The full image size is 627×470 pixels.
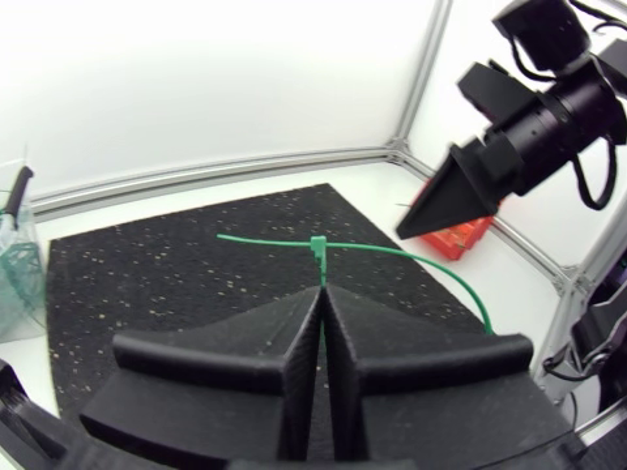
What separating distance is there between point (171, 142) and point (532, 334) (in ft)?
2.658

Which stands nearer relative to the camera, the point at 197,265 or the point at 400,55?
the point at 197,265

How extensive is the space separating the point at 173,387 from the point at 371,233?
549mm

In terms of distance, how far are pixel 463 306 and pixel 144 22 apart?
0.738 metres

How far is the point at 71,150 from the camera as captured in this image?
0.400 metres

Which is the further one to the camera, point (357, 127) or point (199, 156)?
point (357, 127)

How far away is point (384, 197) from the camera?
72.3 cm

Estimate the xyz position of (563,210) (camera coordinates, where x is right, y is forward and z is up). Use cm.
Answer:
(63.6, 55.5, 4.7)

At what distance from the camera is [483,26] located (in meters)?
0.570

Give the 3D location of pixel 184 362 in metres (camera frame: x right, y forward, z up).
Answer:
(-0.019, 0.039, -0.020)

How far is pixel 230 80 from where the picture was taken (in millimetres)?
519

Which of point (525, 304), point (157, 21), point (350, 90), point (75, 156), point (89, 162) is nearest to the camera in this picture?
point (157, 21)

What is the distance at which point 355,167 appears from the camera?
832 mm

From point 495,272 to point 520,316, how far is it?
0.426ft

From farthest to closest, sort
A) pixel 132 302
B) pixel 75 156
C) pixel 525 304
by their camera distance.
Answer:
pixel 525 304 > pixel 75 156 > pixel 132 302

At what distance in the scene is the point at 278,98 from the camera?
2.004 ft

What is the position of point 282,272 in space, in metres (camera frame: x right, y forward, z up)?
(-0.046, 0.443, -0.056)

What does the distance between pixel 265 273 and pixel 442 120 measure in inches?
27.75

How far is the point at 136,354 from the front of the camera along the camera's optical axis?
3.9cm

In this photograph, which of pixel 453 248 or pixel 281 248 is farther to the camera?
pixel 453 248

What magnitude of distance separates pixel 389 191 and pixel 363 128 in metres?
0.220

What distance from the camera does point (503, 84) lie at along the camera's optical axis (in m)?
0.156

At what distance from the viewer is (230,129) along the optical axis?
1.954 feet
